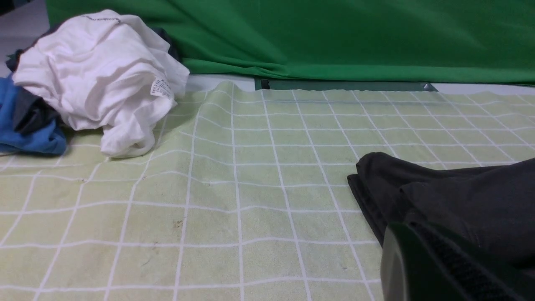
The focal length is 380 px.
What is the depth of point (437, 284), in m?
0.09
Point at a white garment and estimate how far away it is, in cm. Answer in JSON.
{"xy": [99, 68], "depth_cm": 42.7}
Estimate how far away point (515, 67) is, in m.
0.67
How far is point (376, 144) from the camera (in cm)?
46.8
